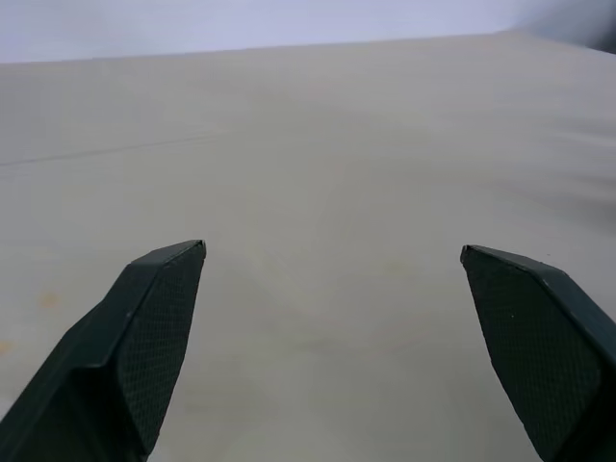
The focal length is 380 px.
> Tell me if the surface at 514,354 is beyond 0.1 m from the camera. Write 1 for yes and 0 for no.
0
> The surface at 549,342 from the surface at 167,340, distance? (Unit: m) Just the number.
0.071
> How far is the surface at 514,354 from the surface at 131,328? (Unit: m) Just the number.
0.074
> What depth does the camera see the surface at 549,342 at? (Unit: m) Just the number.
0.067
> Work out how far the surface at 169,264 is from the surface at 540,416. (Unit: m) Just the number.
0.076
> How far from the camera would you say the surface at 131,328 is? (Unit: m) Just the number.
0.061
